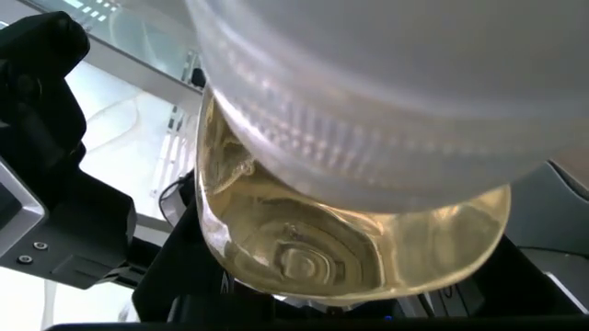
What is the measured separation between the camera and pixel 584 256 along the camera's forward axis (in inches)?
36.12

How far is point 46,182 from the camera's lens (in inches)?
7.36

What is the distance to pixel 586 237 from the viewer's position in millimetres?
930

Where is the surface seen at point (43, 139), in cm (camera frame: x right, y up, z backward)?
(-15.0, 1.5, -17.8)

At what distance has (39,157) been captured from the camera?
18.0 cm

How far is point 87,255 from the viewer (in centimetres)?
22.2

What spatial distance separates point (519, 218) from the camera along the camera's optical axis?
1103mm

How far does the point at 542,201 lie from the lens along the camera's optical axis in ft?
3.486

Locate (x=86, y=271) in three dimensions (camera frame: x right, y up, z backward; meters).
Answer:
(-0.159, -0.082, -0.228)

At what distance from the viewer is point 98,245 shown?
0.223 m

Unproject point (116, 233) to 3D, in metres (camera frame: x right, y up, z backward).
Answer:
(-0.137, -0.054, -0.230)

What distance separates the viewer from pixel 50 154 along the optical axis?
0.602 ft
